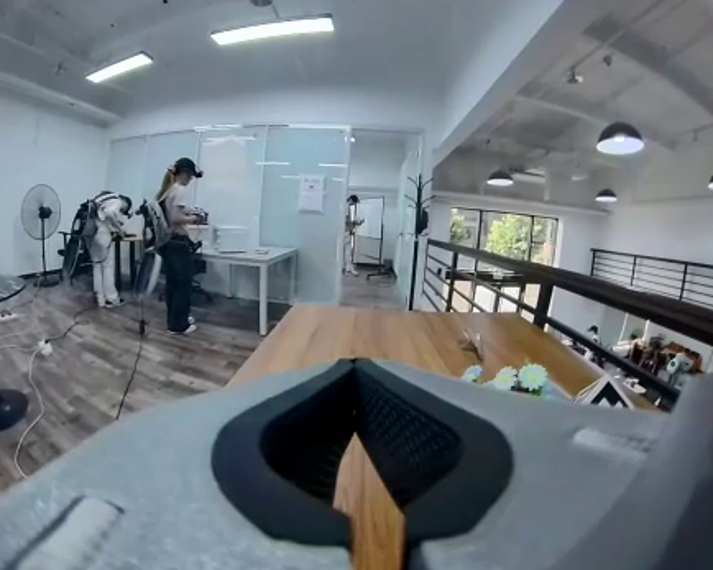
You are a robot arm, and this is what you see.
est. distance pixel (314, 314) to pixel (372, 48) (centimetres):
351
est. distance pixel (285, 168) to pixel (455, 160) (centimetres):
441
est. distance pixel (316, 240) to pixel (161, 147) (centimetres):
299
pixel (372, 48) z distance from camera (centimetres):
237
